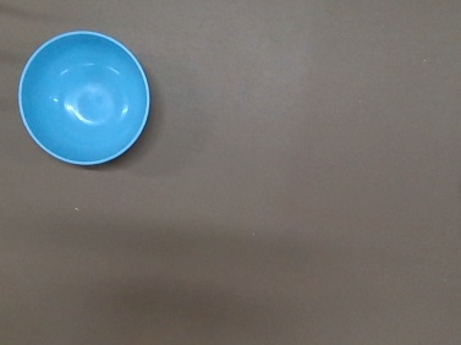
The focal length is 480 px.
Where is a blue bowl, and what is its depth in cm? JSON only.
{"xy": [82, 85], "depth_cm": 51.6}
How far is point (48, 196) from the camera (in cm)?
54.8
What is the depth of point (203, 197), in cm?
54.7
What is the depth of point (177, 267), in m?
0.558
